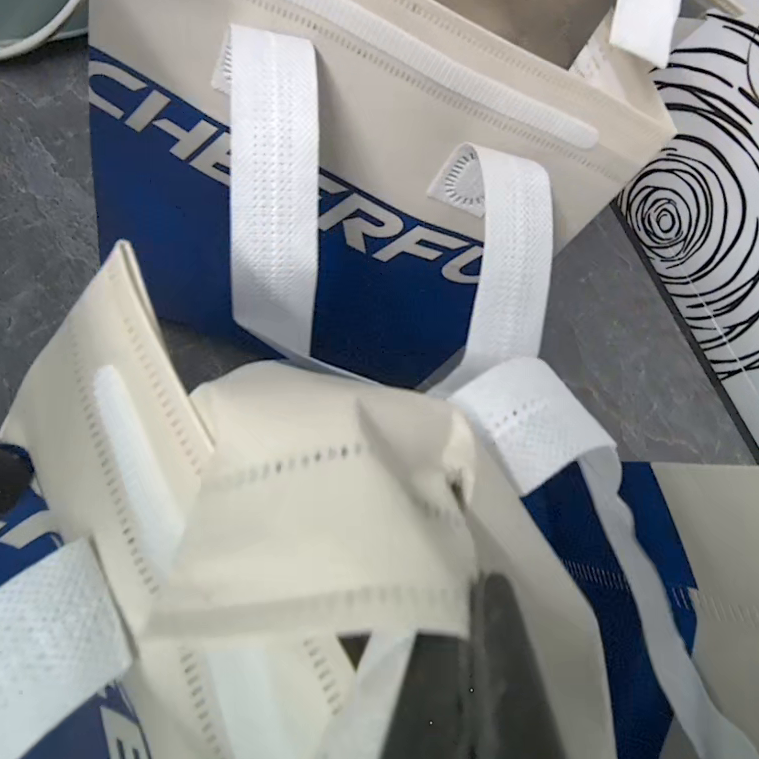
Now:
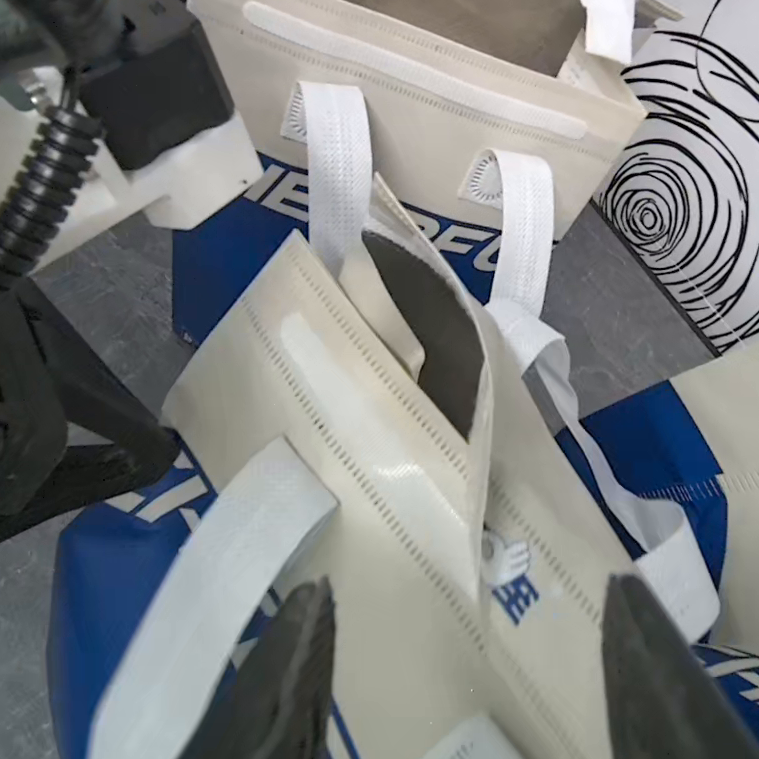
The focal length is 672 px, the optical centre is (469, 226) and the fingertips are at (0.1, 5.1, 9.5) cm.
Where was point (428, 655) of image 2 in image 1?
out of view
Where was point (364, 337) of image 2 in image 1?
[189, 430]
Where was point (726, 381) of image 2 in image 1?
[719, 492]
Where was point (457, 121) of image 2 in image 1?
[434, 104]
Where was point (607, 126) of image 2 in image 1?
[623, 139]
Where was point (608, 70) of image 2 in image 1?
[636, 67]
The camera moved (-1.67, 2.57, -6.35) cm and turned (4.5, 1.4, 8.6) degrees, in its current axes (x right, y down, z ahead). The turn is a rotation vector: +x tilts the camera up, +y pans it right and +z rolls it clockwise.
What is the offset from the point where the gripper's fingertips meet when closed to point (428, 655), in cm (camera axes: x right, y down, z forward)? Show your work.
In image 1: out of view, so can't triangulate
Estimated depth ~ 16.5 cm
Right of the camera ~ -1.0 cm
Down from the camera ~ 9.8 cm
Offset = (right, down, depth) - fingertips = (-1.0, 9.8, 16.5) - (0.1, 5.1, 9.5) = (-1.1, 4.7, 7.0) cm
Between the fingers? no
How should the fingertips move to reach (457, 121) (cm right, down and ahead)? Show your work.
In image 1: (434, 104)
Lens distortion: small
With the camera's turn undone = (434, 104) rotated by (-4.5, -1.4, -8.6) degrees = (404, 165)
Parallax in x = 404 - 457 = -53 px
Pixels from centre = 404 - 469 = -65 px
Depth = (focal length * move right - pixels from centre * move ahead) / parallax = (672 * (-1.67) - (-65) * (-6.35)) / (-53) = (-1122.24 - 412.75) / (-53) = -1534.99 / (-53) = 29.0 cm
Right of the camera ~ -0.5 cm
Down from the camera ~ -4.2 cm
Offset = (right, down, depth) - fingertips = (-0.5, -4.2, 29.0) - (0.1, 5.1, 9.5) = (-0.6, -9.3, 19.5) cm
Between the fingers? no
